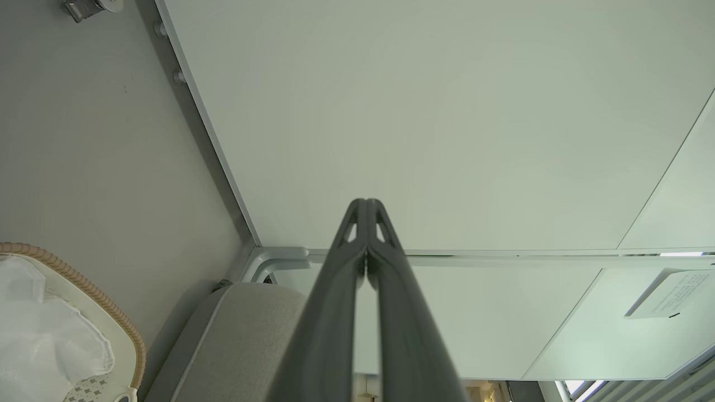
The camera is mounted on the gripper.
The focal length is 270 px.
[INFO] the spot at pixel (x=223, y=233) vs the spot at pixel (x=573, y=121) closest: the spot at pixel (x=573, y=121)
[INFO] the spot at pixel (x=568, y=366) depth: 108.3 cm
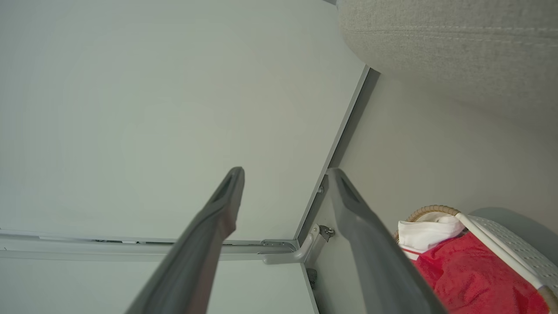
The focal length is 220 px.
[INFO] the spot at pixel (x=507, y=216) vs the spot at pixel (x=457, y=78) closest: the spot at pixel (x=457, y=78)
[INFO] the spot at pixel (x=257, y=29) depth: 58.3 cm
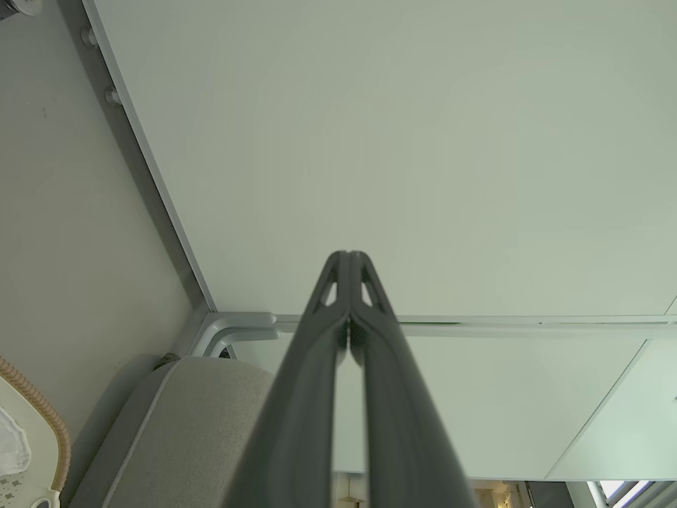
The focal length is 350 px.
[INFO] the spot at pixel (x=522, y=301) vs the spot at pixel (x=211, y=473) closest: the spot at pixel (x=211, y=473)
[INFO] the spot at pixel (x=259, y=70) depth: 54.5 cm
